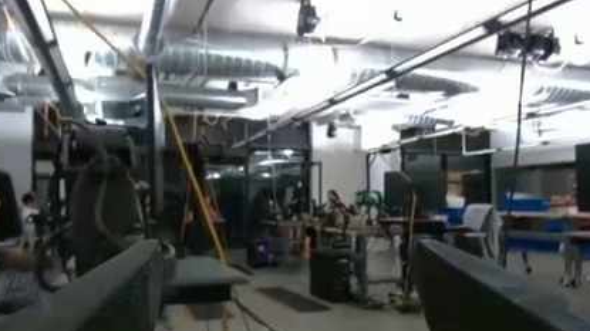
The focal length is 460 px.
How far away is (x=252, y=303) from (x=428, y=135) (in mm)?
2858

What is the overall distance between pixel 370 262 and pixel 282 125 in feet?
6.288

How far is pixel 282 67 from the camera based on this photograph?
15.643 feet

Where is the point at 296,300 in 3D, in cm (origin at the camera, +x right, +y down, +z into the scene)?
(0.4, 139.5, 474.6)

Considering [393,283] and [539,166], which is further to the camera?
[539,166]

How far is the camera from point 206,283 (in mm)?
1094

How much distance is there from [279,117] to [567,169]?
11.003 feet

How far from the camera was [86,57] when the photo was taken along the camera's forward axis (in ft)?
14.194

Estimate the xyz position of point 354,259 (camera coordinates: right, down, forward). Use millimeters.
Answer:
(585, 943, 4676)

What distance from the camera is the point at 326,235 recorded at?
5.289 meters

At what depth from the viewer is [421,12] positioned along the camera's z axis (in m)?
4.273

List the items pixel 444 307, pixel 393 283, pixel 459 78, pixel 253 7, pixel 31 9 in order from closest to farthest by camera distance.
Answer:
pixel 444 307
pixel 31 9
pixel 253 7
pixel 393 283
pixel 459 78

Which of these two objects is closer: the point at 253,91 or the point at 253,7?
the point at 253,7

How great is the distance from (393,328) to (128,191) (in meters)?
3.810

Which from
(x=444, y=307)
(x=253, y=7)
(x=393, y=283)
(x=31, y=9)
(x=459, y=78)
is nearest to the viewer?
(x=444, y=307)

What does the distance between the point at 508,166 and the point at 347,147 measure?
1.804 m

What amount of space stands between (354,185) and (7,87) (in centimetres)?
395.5

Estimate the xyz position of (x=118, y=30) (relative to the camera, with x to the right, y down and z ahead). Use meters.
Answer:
(-1.684, -1.288, 4.272)

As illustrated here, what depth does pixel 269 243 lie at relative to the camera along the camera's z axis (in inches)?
214.87

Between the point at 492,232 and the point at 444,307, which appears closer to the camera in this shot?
the point at 444,307

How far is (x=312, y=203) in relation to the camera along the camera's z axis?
18.211 feet

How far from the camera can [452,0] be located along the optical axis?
410.2 centimetres

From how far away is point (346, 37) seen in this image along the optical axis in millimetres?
4706
